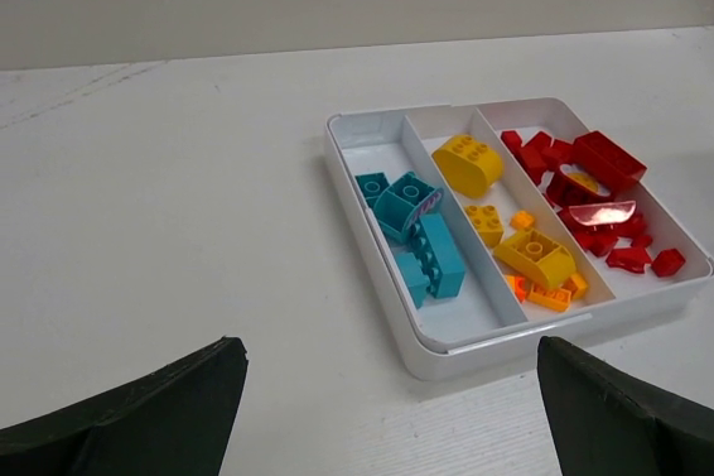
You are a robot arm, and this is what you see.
With scissors working up from the picture's bottom, which of the teal lego at (433, 245) or the glossy red lego at (596, 153) do they reach first? The teal lego
Which side of the teal lego at (433, 245) needs a block so the glossy red lego at (596, 153) can't slide sideways into it, left or right, from the camera's view? Right
Someone behind the camera has a finger on the teal lego at (433, 245). Should I tell them to slide it left or right to reach the glossy red lego at (596, 153)? Right
